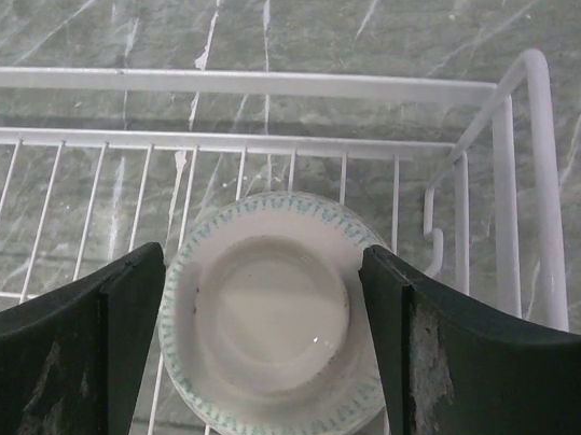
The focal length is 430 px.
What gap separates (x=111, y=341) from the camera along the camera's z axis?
0.342 ft

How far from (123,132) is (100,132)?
0.044 ft

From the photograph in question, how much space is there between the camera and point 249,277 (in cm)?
14.1

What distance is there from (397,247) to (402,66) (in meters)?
0.121

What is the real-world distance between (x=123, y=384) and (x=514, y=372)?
0.096m

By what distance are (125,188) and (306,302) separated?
0.179 meters

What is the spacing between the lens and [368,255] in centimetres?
13.9

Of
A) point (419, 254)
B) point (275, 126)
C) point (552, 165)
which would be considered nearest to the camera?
point (552, 165)

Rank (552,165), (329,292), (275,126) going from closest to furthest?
(552,165)
(329,292)
(275,126)

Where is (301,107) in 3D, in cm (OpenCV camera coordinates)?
(0.7, -7.2, 27.5)

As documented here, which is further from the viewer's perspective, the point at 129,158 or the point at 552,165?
the point at 129,158

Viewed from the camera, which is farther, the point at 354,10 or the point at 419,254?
the point at 354,10

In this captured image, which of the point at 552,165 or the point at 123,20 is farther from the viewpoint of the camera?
the point at 123,20

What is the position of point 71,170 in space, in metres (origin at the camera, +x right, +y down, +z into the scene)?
(-0.146, -0.031, 0.277)

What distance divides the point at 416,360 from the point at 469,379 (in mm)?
27

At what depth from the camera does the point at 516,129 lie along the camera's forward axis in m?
0.261

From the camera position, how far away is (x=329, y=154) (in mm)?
224

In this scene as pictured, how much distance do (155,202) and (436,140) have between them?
18.0cm

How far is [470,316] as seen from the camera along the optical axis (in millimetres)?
85

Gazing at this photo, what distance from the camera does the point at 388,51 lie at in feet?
0.920

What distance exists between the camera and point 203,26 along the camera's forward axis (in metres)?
0.297

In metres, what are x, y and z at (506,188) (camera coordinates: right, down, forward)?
(0.073, -0.010, 0.144)

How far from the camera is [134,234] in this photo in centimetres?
26.0
